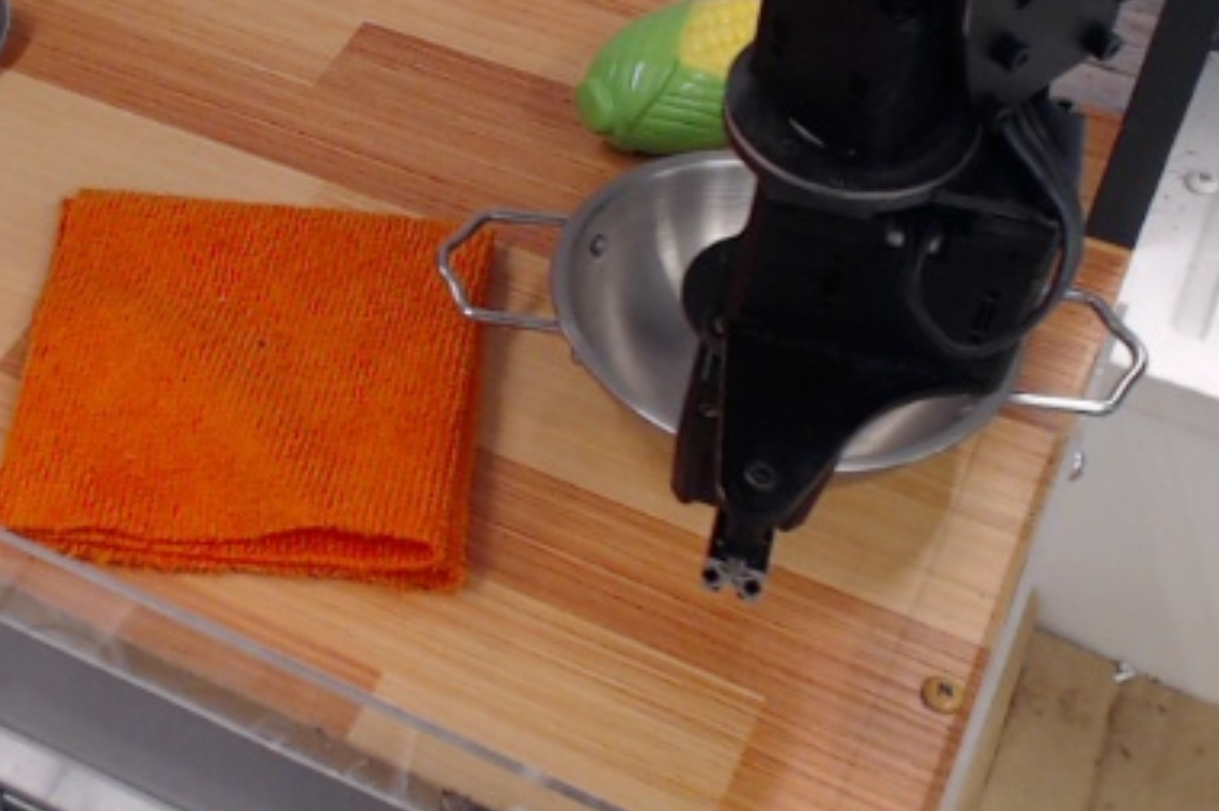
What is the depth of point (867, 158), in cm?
29.6
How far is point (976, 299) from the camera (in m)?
0.313
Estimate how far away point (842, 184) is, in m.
0.296
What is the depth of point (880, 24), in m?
0.277
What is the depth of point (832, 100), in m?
0.295
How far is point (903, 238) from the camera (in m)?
0.309
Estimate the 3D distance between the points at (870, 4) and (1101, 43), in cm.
4.6
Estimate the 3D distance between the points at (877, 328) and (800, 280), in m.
0.016
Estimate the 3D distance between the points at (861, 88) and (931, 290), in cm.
4.5
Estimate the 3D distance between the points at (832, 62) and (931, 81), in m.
0.015
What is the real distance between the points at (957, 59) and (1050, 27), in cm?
1.8
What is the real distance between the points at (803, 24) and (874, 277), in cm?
4.9
